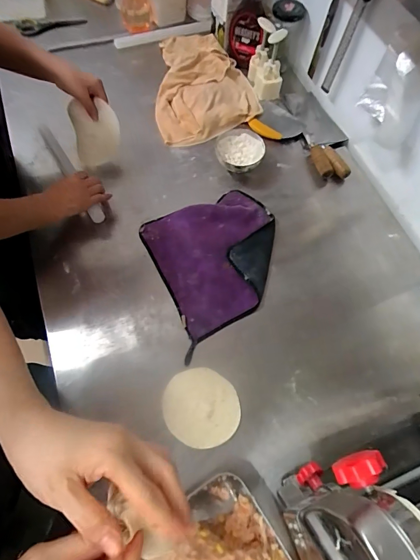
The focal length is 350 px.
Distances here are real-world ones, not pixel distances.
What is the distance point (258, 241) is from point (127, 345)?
1.154ft

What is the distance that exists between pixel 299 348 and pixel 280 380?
77 millimetres

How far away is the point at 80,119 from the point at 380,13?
65.5 centimetres

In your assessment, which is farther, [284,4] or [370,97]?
[284,4]

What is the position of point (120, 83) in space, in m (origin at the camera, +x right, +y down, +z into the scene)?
(-0.246, -0.542, 0.966)

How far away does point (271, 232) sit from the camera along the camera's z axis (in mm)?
787

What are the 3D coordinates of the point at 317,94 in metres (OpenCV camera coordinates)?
(0.283, -0.488, 0.923)

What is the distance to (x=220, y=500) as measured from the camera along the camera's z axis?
551mm

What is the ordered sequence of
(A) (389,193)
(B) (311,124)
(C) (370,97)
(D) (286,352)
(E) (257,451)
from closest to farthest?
(E) (257,451) < (D) (286,352) < (C) (370,97) < (A) (389,193) < (B) (311,124)

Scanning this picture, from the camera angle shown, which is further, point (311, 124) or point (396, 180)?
point (311, 124)

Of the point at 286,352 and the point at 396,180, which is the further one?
the point at 396,180

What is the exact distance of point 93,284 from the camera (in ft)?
2.433

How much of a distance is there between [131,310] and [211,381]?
212mm

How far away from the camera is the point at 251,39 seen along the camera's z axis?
905 mm

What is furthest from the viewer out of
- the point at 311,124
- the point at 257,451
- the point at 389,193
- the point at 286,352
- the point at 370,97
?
the point at 311,124

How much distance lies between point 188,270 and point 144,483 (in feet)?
1.637

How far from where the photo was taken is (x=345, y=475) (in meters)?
0.305

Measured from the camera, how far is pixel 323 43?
879 mm

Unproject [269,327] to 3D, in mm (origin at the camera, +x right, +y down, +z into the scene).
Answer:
(118, 93, 691)

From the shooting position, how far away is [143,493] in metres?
0.264

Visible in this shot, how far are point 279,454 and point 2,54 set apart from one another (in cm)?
94.6

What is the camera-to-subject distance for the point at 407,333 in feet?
2.545

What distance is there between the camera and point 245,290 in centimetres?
71.1
